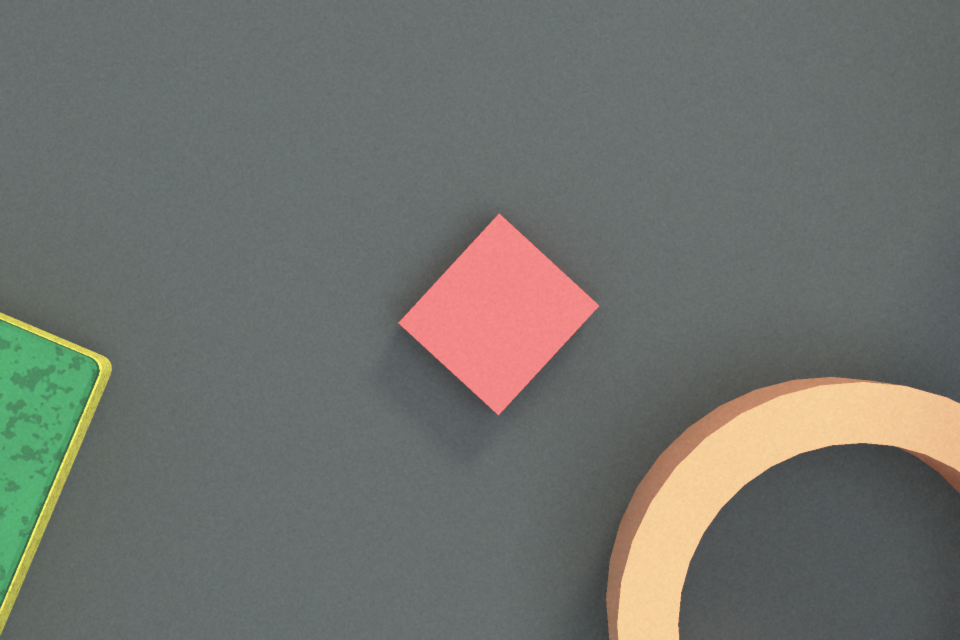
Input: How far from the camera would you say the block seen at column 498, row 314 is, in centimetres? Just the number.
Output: 57.1
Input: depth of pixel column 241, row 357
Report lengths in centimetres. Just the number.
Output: 58.7
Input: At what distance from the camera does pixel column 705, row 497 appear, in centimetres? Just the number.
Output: 53.9
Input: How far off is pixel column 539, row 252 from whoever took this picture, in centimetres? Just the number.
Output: 57.1
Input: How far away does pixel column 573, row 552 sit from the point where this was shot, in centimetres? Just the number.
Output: 58.7
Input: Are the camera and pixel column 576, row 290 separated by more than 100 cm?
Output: No.
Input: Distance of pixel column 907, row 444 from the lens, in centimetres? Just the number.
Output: 53.9
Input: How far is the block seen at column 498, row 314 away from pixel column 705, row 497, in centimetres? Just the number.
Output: 6.6
